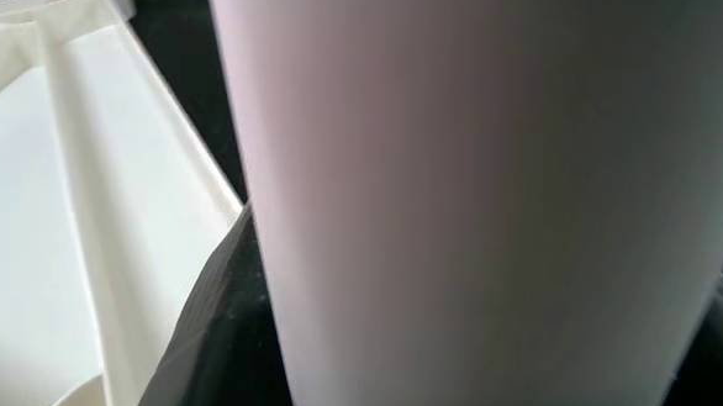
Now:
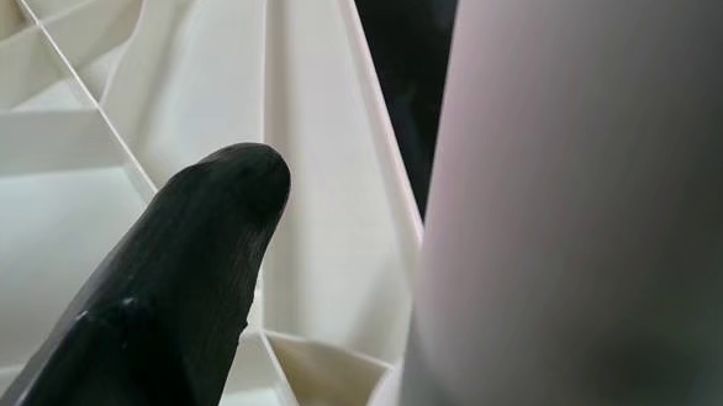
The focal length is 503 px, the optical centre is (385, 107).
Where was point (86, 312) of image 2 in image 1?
out of view
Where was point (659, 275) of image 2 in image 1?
out of view
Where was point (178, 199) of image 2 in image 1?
on the gripper
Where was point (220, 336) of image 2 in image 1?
on the gripper
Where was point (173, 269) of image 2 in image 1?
out of view
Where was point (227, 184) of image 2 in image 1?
on the gripper
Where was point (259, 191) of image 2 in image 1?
on the gripper
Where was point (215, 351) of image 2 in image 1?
on the gripper
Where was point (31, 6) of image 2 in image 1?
out of view
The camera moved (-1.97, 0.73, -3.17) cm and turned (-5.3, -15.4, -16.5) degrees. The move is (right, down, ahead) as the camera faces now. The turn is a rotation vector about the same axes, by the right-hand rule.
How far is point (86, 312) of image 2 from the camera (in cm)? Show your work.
Match in image 1: out of view, so can't triangulate
Depth ~ 5.8 cm
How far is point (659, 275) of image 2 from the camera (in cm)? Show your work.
Match in image 1: out of view, so can't triangulate
Depth ~ 5.8 cm
